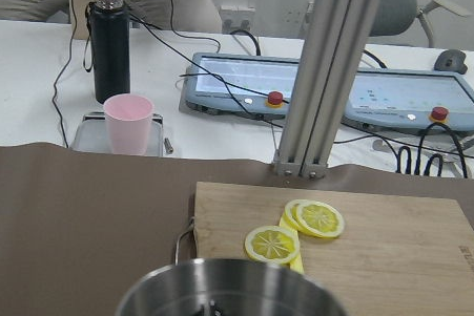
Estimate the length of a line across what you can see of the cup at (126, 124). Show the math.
True size ≈ 6.6 cm
Edges: (106, 124), (150, 124)
Size in the image = 150 - 106 = 44 px
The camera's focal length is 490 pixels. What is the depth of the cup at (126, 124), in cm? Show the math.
Depth = focal length * true size / size in the image = 490 * 6.6 / 44 = 73.5 cm
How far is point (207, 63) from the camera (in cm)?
106.7
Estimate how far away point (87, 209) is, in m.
0.589
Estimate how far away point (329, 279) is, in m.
0.504
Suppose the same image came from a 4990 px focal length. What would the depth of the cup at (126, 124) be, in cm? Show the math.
Depth = focal length * true size / size in the image = 4990 * 6.6 / 44 = 748.5 cm
